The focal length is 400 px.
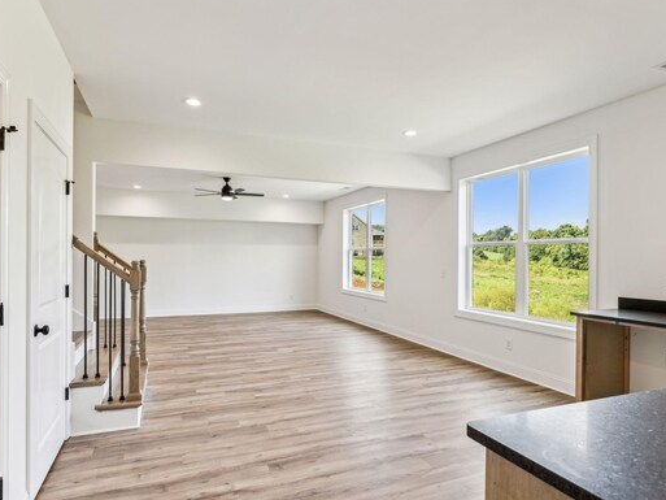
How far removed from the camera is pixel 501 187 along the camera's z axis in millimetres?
5030

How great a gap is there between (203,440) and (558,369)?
3429 millimetres

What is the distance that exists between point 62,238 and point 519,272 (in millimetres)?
4431

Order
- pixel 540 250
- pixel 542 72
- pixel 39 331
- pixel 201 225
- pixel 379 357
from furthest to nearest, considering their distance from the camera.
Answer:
1. pixel 201 225
2. pixel 379 357
3. pixel 540 250
4. pixel 542 72
5. pixel 39 331

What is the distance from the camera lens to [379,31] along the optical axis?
250cm

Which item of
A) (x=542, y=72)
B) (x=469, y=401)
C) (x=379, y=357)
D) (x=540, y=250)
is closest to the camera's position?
(x=542, y=72)

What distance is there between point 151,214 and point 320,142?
15.8 ft

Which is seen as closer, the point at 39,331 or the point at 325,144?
the point at 39,331

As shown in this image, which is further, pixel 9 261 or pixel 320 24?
pixel 320 24

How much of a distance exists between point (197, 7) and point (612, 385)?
13.7ft

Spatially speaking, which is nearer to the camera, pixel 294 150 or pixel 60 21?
pixel 60 21

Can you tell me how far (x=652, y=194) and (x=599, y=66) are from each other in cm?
119

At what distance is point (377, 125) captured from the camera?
4.21 meters

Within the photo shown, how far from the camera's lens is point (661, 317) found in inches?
122

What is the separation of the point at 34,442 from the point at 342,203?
7.25 metres

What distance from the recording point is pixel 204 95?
3421mm

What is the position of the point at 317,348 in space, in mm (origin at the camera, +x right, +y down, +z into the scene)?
(-234, 1432, 5819)

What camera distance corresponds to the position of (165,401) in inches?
140

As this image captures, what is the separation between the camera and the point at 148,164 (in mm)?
4096

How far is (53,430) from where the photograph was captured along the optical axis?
246 centimetres

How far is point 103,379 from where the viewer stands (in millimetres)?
2990

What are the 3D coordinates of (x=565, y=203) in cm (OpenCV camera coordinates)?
(236, -47, 425)

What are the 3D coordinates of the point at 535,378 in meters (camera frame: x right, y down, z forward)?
(2.13, 1.36, 4.34)
